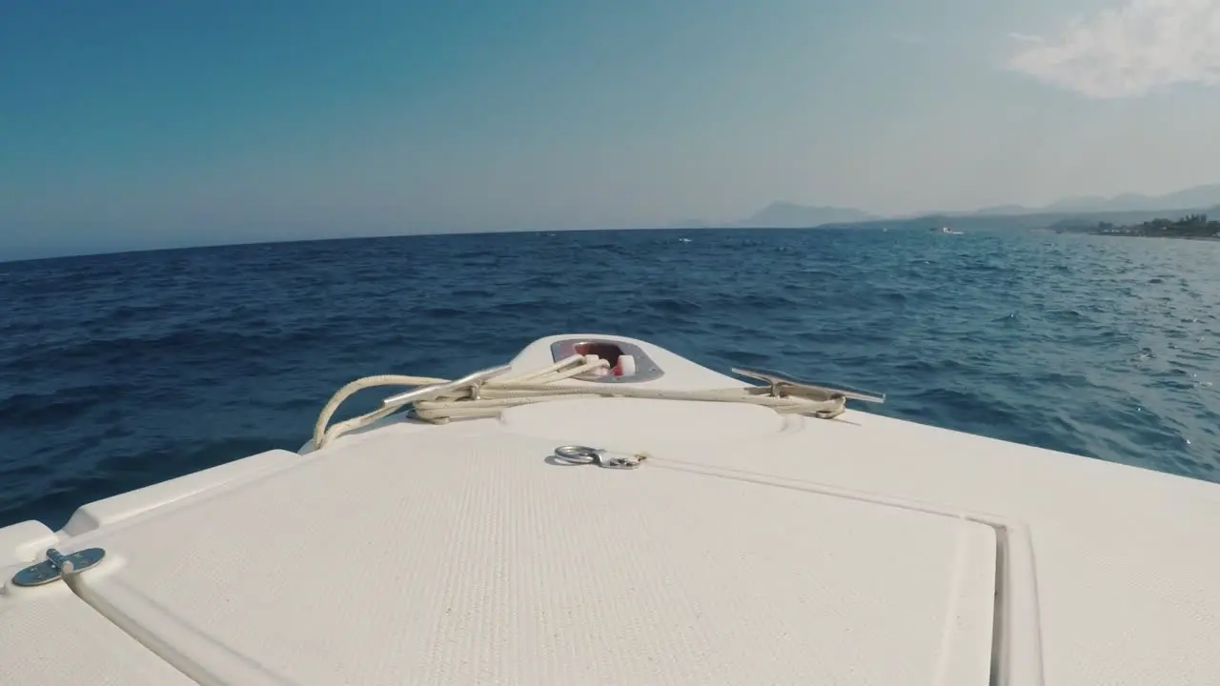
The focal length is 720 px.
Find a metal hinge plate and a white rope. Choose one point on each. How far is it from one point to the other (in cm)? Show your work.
Metal hinge plate: pixel (57, 567), depth ≈ 56.8 cm
White rope: pixel (544, 392), depth ≈ 111.6 cm
Gap in the image plane ≈ 34.7 cm
Depth gap = 111.6 - 56.8 = 54.8 cm
Straight-line distance = √(gap in the image plane² + depth gap²) = √(34.7² + 54.8²) = 64.9 cm
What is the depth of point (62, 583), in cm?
55.9
